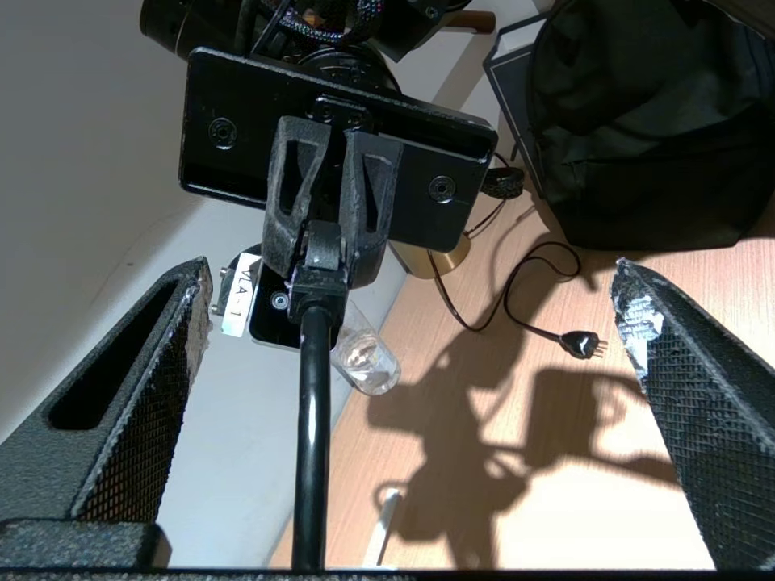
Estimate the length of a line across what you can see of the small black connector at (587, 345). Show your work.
Real span: about 5.3 cm
Endpoints: (560, 345), (606, 345)
Span in the image = 606 - 560 = 46 px
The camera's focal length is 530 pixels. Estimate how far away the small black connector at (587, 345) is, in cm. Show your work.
Distance = focal length * real span / span in the image = 530 * 5.3 / 46 = 61.1 cm
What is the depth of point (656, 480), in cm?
49.1
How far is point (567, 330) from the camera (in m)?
0.67
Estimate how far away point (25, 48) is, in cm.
47.7
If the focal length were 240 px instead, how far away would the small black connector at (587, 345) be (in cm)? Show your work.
Distance = focal length * real span / span in the image = 240 * 5.3 / 46 = 27.7 cm
